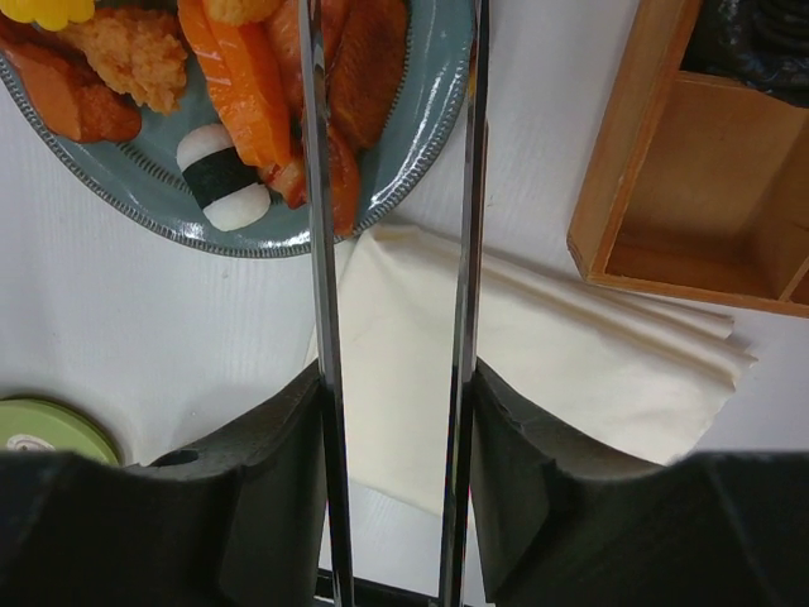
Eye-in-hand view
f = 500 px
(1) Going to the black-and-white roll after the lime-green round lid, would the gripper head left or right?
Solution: right
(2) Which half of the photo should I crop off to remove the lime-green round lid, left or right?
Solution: left
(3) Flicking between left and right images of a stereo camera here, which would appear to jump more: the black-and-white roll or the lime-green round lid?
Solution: the black-and-white roll
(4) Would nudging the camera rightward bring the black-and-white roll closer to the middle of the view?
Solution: no
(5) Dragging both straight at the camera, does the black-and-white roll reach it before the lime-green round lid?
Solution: yes
